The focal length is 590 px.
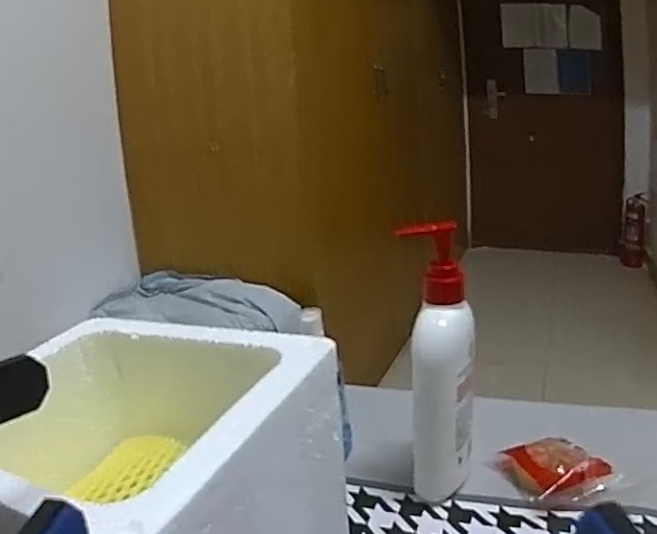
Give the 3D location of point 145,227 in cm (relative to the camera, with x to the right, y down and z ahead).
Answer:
(-55.6, -12.9, 173.3)

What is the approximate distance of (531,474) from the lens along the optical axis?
396 mm

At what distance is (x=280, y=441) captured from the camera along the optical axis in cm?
24.5

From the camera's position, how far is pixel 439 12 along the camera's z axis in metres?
2.969

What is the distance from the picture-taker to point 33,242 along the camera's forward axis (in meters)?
1.368

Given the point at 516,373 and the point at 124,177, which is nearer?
the point at 124,177

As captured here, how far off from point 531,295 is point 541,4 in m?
1.893

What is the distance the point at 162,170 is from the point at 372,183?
2.394 ft

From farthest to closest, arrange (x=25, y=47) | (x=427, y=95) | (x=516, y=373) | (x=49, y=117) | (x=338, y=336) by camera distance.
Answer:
(x=427, y=95) → (x=516, y=373) → (x=338, y=336) → (x=49, y=117) → (x=25, y=47)

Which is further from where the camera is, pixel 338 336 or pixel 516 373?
pixel 516 373

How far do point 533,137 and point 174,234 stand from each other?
106.51 inches

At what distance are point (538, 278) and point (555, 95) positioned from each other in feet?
4.007

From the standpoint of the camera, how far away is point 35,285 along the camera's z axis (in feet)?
4.518

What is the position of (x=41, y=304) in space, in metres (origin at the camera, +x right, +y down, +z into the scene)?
(-0.745, 0.082, 1.395)

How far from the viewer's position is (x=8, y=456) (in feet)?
0.916

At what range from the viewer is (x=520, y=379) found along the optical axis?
2.123m

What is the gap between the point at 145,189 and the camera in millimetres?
1686

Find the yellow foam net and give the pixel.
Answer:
(128,468)

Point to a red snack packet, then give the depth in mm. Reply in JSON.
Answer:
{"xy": [558, 466], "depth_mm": 390}
